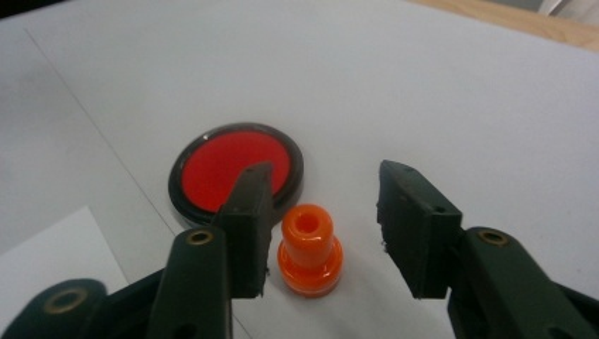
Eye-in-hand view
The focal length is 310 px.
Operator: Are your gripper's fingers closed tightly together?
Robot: No, they are open.
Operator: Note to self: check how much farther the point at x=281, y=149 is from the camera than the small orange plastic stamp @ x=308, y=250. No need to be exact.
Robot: 6 centimeters
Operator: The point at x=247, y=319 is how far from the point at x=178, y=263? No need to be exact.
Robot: 7 centimeters
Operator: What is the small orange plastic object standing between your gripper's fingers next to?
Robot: A round red disc with a black rim
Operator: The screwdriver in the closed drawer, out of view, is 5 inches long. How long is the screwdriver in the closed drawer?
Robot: The screwdriver in the closed drawer is 5 inches long.
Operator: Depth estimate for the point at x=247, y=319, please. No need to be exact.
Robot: 12 centimeters
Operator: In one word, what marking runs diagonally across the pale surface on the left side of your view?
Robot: Line
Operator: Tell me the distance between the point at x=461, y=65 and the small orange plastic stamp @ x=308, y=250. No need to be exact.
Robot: 19 centimeters
